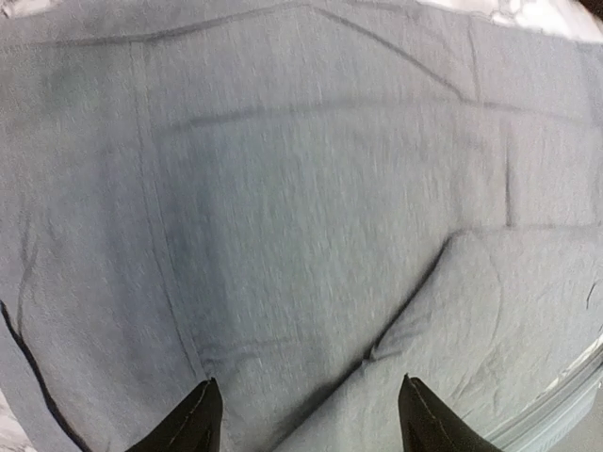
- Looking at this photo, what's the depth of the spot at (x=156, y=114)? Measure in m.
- Approximately 0.134 meters
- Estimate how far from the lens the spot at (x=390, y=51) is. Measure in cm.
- Approximately 16.1 centimeters
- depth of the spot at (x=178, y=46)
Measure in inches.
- Approximately 5.2 inches
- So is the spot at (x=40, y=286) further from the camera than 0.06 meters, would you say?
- Yes
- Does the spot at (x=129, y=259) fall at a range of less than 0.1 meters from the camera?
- No
